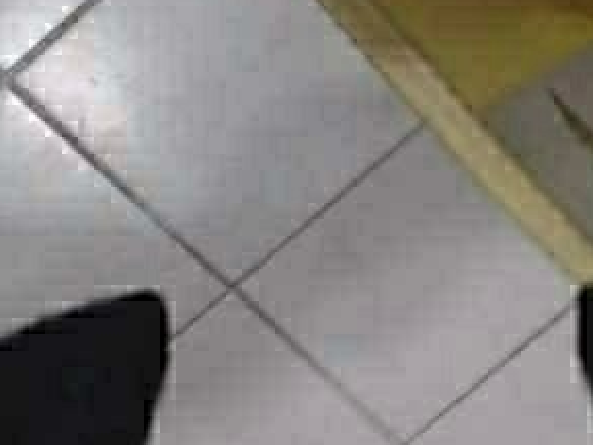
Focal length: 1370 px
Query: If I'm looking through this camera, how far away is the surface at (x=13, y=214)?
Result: Estimated at 111.8 cm.
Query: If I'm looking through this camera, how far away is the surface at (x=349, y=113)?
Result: Estimated at 115.2 cm.
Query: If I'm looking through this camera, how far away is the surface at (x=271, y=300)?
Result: Estimated at 122.4 cm.
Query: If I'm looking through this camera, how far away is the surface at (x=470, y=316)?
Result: Estimated at 129.1 cm.
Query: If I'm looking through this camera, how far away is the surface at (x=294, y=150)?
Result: Estimated at 115.5 cm.
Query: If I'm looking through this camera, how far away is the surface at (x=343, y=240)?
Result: Estimated at 121.2 cm.
